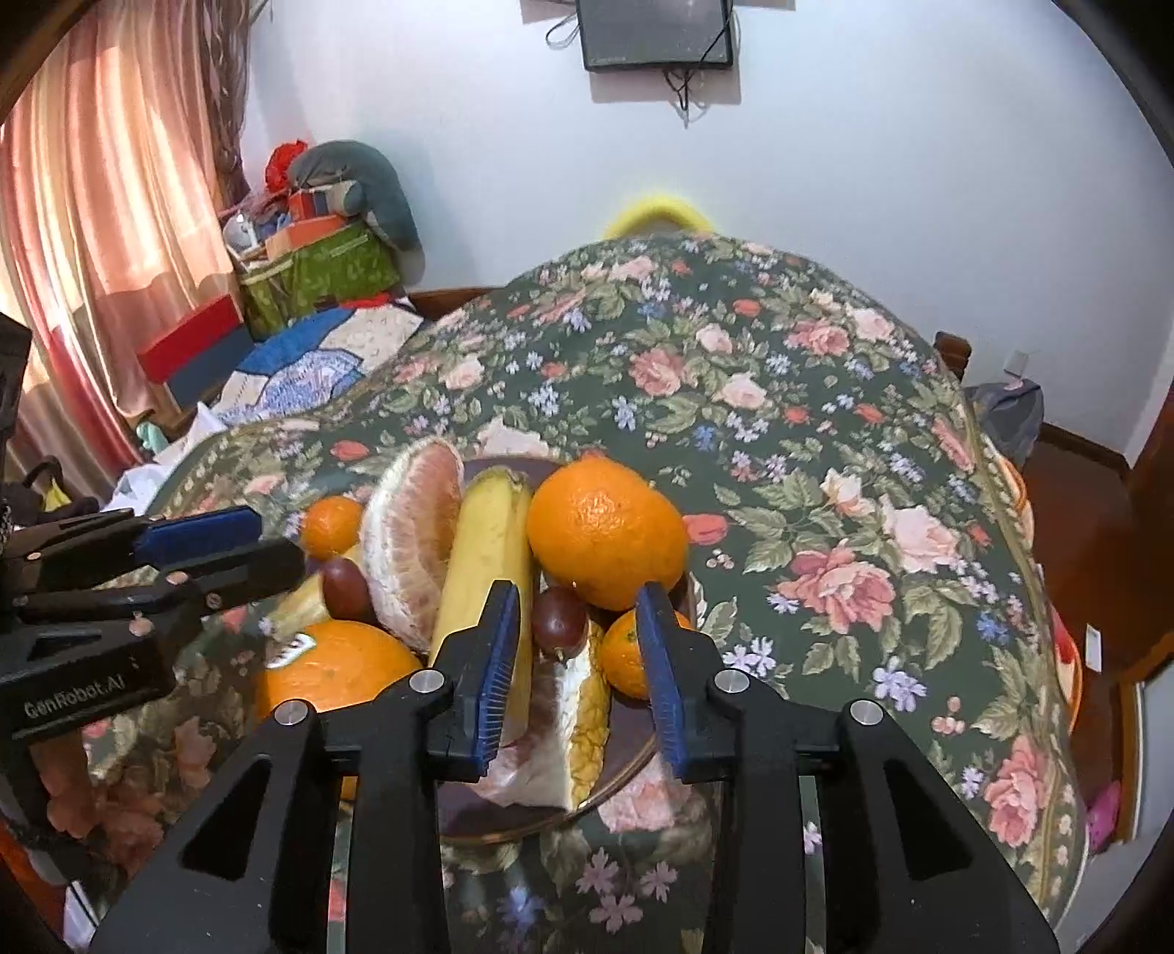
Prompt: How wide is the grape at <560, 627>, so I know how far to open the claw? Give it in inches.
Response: roughly 0.8 inches

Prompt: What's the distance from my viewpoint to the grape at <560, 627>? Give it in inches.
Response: roughly 6.0 inches

